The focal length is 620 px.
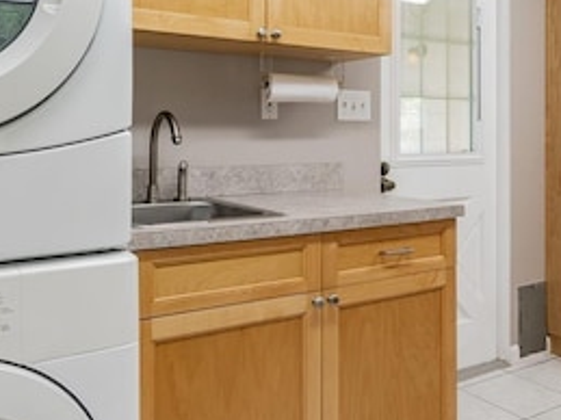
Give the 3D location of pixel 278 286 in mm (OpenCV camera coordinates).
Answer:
(-4, 185, 1604)

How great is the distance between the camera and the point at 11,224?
104cm

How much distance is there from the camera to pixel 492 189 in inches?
118

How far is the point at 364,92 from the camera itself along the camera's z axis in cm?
243

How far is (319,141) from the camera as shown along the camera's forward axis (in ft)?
7.70

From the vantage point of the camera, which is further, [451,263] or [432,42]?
[432,42]

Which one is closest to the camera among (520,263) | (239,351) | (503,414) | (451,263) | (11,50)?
(11,50)

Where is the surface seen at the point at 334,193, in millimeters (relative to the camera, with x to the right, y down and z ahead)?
(203, -71, 2320)

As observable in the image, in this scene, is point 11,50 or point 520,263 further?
point 520,263

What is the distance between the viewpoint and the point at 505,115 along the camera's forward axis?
2.95 meters

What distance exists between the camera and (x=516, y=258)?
308 cm

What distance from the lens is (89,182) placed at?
3.62 feet

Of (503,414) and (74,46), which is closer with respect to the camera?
(74,46)

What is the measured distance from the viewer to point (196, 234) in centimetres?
145

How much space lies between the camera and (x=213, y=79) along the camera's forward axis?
2074 mm

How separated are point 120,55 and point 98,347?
20.3 inches

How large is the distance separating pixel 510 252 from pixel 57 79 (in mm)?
2550

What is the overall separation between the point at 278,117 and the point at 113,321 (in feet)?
4.09

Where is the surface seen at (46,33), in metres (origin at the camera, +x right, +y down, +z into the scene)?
(-0.38, -0.29, 1.00)

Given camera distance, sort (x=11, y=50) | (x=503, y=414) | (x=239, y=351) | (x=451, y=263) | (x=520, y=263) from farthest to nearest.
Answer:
1. (x=520, y=263)
2. (x=503, y=414)
3. (x=451, y=263)
4. (x=239, y=351)
5. (x=11, y=50)

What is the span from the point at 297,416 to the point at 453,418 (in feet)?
1.92

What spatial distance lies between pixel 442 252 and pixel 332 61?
2.78 ft

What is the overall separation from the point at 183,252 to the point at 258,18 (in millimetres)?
747
